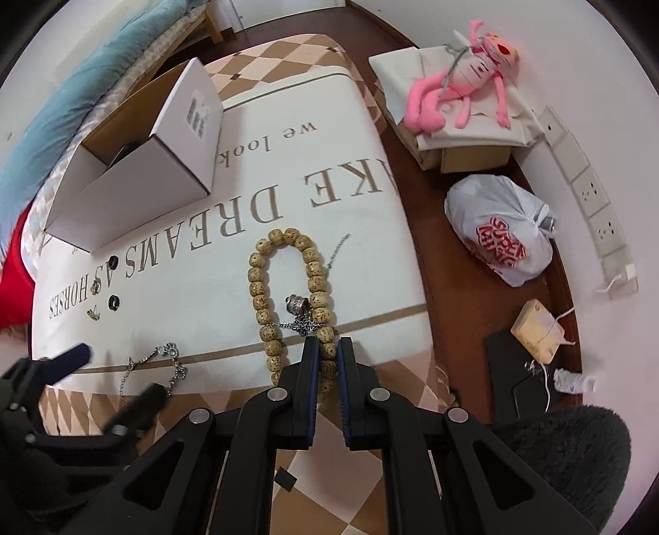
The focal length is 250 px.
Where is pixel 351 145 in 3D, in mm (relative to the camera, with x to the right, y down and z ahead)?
(17, -95, 162)

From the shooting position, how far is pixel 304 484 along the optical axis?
0.369ft

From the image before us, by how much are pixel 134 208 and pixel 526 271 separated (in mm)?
649

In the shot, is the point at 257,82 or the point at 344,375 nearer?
the point at 344,375

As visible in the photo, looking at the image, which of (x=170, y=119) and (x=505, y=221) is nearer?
(x=170, y=119)

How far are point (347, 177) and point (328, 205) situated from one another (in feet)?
0.08

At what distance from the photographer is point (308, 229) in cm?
14.9

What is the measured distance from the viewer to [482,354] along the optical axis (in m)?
0.51

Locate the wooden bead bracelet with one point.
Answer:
(288,296)

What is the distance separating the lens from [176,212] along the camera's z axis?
172 mm

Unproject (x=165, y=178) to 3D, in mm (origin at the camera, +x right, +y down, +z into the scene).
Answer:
(-110, -69, 136)

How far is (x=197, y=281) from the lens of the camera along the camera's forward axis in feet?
0.50

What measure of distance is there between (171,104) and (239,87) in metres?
0.14

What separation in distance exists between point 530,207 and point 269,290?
0.54 meters

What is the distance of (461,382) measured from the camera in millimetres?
508

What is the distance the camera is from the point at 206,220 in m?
0.16

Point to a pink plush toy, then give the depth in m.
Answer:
[466, 99], 0.466 m

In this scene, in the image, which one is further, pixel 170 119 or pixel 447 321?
pixel 447 321

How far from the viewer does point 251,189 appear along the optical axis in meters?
0.16

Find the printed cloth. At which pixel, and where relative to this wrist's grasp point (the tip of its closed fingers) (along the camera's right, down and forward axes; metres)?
(231, 288), offset (-0.060, -0.031, 0.019)
